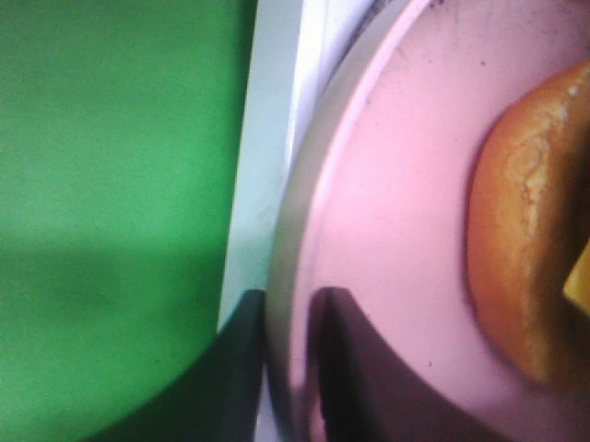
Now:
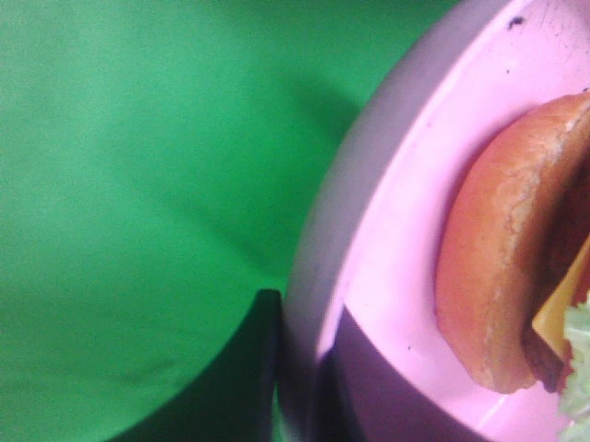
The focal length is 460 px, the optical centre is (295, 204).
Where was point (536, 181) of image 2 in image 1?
moved
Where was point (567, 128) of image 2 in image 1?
moved
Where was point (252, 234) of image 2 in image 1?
out of view
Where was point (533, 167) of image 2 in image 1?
moved
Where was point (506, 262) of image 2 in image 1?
moved
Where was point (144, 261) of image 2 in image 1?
out of view
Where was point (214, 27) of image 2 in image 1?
out of view
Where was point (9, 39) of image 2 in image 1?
out of view
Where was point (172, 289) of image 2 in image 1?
out of view
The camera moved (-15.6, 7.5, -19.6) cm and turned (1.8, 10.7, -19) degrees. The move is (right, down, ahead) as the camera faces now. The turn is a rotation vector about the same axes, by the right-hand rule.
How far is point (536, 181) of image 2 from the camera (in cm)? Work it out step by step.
Match in image 1: it moved, so can't triangulate
Estimated depth ~ 13.6 cm
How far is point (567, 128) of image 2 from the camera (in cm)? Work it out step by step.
Match in image 1: it moved, so can't triangulate
Estimated depth ~ 13.9 cm
